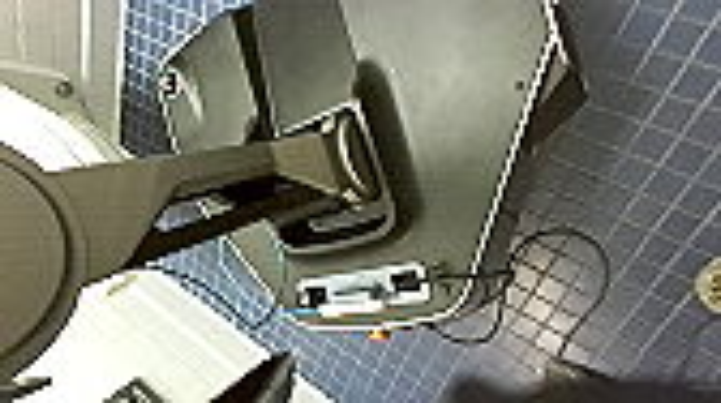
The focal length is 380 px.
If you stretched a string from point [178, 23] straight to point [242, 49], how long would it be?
Approximately 0.551 meters

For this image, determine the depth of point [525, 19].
Approximately 0.398 meters

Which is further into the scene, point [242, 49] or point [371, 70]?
Point [242, 49]

